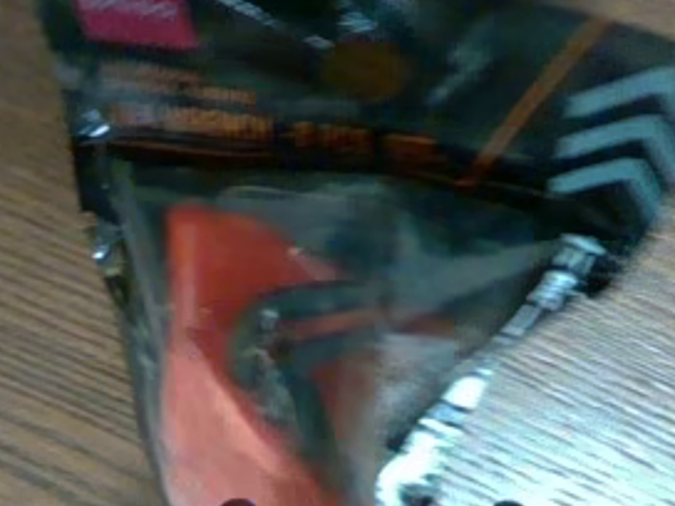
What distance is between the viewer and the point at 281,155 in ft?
0.358

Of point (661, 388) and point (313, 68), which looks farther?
point (661, 388)

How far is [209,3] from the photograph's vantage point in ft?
0.338

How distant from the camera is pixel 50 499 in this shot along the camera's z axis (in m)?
0.136

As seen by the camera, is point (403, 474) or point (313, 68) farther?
point (403, 474)

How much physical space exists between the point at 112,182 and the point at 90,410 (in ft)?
0.133

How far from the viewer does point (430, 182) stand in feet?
0.358

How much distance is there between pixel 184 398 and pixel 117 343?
0.69 inches

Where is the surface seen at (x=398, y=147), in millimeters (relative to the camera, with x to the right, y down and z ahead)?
(8, -14, 109)

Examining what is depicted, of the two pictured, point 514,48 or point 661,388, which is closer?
point 514,48

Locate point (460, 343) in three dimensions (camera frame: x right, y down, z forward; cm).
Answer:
(1.8, 1.3, 11.9)

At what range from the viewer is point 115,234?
0.115 metres

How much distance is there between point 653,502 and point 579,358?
0.102 feet

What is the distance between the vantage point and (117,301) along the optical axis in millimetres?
120

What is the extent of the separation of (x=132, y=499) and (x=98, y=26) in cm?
7.7

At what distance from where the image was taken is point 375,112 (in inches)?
4.26

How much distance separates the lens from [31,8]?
11.0 centimetres

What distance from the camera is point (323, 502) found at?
0.117 metres

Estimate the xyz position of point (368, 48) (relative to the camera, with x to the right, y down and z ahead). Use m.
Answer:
(0.004, -0.027, 0.105)

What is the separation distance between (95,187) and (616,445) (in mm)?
91

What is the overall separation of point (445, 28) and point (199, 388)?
0.195 feet
